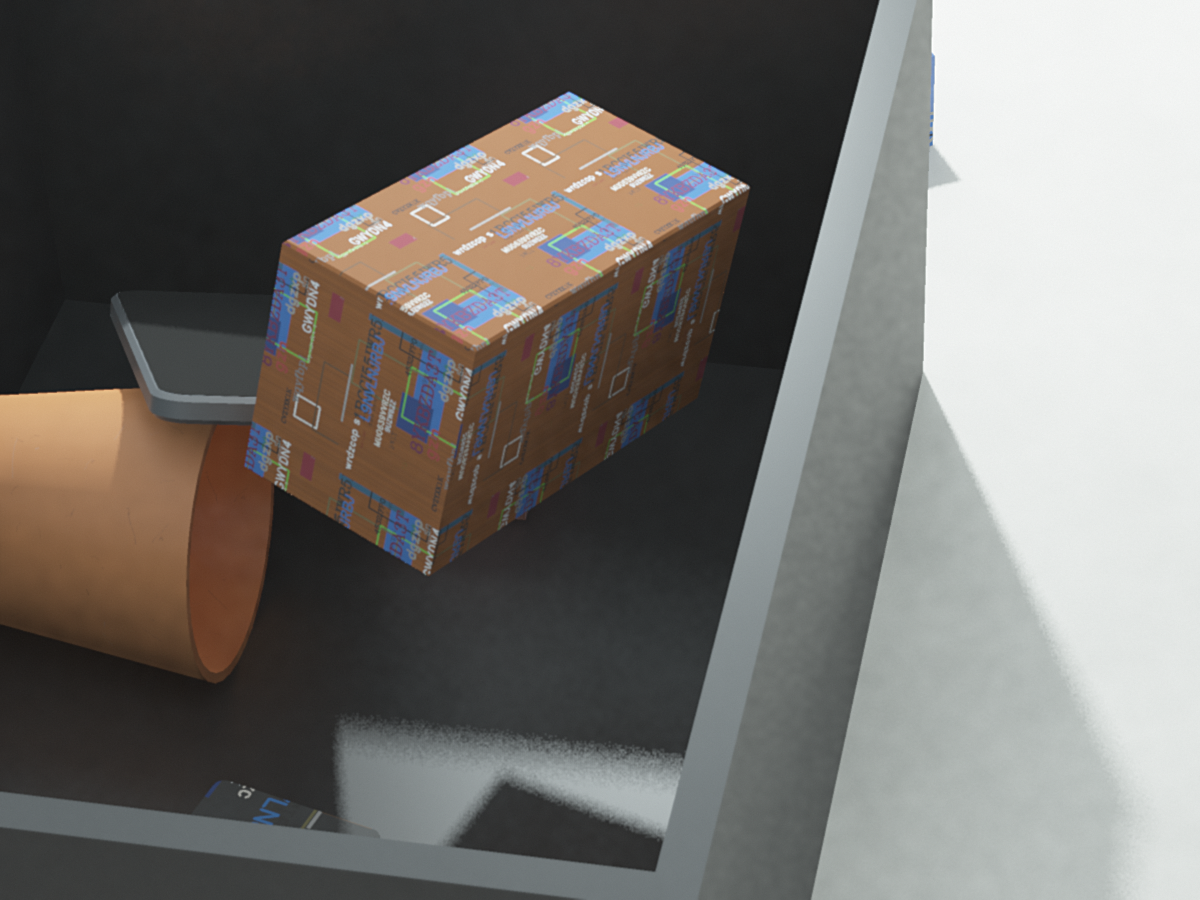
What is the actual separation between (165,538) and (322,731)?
81 mm

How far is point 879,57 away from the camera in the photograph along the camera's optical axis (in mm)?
1035

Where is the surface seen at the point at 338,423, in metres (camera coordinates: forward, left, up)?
(0.958, 0.068, 0.007)

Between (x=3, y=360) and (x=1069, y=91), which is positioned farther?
(x=1069, y=91)

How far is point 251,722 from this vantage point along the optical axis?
1.08 metres

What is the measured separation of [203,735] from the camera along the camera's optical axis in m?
1.07

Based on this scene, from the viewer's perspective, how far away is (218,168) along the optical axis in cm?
118.7

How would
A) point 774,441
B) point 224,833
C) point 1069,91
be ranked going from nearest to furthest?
1. point 224,833
2. point 774,441
3. point 1069,91

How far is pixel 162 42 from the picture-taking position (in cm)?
115.9

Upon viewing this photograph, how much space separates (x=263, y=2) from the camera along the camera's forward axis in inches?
44.92

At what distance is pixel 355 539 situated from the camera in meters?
1.14

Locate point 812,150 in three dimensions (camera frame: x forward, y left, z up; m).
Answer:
(1.136, -0.066, 0.093)

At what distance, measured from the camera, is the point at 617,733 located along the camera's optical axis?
1069 mm

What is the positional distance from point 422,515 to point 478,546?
0.597ft

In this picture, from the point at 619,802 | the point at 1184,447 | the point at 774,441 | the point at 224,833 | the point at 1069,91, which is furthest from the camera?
the point at 1069,91

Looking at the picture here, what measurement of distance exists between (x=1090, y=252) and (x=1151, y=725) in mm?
227

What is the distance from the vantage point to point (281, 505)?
115.2 cm

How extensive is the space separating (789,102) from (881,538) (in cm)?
13.7

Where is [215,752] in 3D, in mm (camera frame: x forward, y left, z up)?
(1069, 112, -88)

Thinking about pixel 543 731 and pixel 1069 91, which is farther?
pixel 1069 91

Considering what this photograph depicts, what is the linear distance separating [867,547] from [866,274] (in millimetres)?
109

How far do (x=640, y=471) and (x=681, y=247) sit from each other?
175 mm
